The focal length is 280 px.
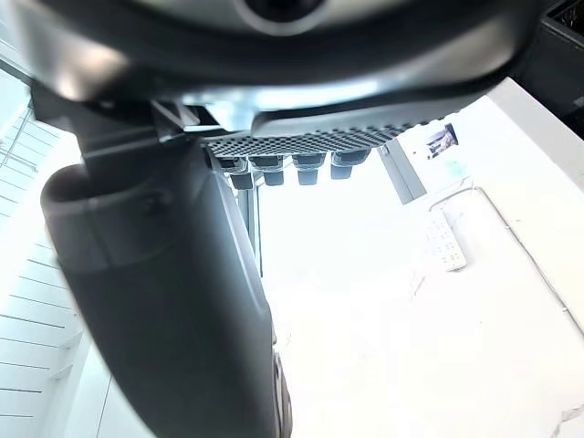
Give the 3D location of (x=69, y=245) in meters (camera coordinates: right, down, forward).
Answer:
(-0.040, 0.004, 0.048)

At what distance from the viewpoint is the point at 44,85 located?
0.156 feet

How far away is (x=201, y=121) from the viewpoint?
61mm

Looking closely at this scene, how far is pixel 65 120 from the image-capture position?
49 mm

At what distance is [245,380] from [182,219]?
39 millimetres

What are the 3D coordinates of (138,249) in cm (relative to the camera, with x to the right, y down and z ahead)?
(-2.9, 0.4, 5.0)

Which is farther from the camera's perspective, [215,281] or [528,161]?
[528,161]

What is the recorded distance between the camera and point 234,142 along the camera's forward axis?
7.6 centimetres

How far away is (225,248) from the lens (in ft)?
0.199

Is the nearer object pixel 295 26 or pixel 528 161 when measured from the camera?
pixel 295 26

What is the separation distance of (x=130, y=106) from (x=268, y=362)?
66 millimetres

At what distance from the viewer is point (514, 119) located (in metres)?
0.402

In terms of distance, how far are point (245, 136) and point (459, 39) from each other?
1.97 inches

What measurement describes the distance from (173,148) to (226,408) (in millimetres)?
57

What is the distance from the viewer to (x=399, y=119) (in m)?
0.062

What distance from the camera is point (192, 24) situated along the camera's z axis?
0.141ft

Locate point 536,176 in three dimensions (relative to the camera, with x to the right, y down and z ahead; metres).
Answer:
(0.378, -0.079, 0.430)

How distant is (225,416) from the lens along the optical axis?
61 mm

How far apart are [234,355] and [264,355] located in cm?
1.1

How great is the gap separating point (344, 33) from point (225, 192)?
0.134 feet

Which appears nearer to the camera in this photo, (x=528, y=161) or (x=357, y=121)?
(x=357, y=121)
